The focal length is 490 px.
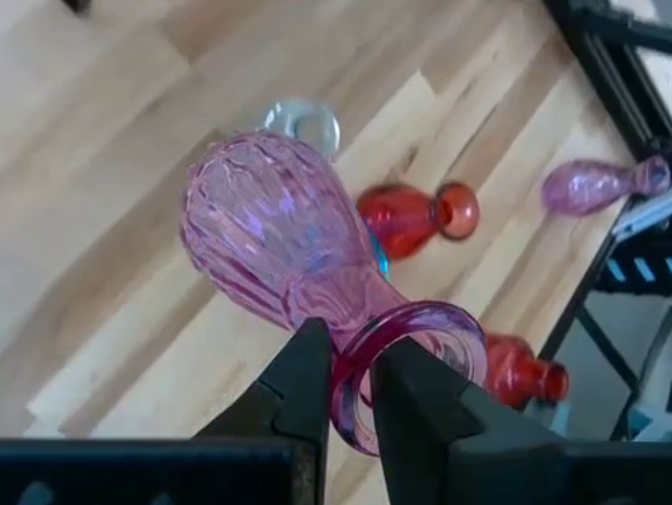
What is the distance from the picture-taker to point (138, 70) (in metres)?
0.344

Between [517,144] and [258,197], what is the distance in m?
0.450

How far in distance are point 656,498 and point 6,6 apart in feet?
1.304

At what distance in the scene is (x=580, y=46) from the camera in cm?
58.4

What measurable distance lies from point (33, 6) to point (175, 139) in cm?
12.2

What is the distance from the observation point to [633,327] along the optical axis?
2.153 metres

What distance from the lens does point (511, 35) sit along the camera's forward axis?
540 millimetres

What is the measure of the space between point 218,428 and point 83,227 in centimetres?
30.9

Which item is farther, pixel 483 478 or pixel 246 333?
pixel 246 333

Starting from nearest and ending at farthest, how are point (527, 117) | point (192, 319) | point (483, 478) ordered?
1. point (483, 478)
2. point (192, 319)
3. point (527, 117)

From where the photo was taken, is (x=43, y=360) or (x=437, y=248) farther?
(x=437, y=248)

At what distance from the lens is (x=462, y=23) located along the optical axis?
50.4cm

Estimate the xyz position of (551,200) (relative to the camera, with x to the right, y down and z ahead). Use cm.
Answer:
(23.6, -5.7, 54.9)

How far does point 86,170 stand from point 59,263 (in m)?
0.066

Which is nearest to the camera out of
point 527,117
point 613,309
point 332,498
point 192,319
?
point 192,319

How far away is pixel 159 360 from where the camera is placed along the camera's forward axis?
1.137ft

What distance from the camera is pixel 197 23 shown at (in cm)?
36.6

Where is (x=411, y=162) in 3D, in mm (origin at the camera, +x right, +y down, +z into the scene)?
(70, -84, 466)

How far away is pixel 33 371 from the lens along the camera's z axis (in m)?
0.306

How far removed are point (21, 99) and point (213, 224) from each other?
0.236 m

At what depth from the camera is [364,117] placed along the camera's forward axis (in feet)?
1.448

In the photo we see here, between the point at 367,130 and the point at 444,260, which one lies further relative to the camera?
the point at 444,260

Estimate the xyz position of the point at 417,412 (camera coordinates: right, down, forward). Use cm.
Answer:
(1.2, 2.3, 7.2)
